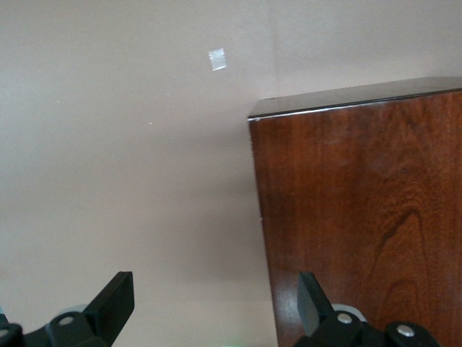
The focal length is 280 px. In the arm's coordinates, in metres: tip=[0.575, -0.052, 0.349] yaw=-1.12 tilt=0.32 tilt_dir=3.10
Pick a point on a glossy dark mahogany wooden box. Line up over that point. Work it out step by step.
Glossy dark mahogany wooden box: pixel (364, 216)
Where the gripper would land: (257, 139)
Error right in the picture ≈ 0.127 m
Error up in the picture ≈ -0.031 m
Picture right, in the arm's axes = (cos(yaw), sin(yaw)) = (cos(-1.12), sin(-1.12)) = (0.436, -0.900)
Picture up, in the arm's axes = (-sin(yaw), cos(yaw)) = (0.900, 0.436)
Move = error right × picture right + error up × picture up = 0.127 × (0.436, -0.900) + (-0.031) × (0.900, 0.436) = (0.027, -0.128) m
Target = tip + move = (0.575, -0.052) + (0.027, -0.128) = (0.602, -0.180) m
Length of the move = √(0.027² + (-0.128)²) = 0.131 m
Lined up before moving (within 0.02 m)? 0.131 ≥ 0.02, so no
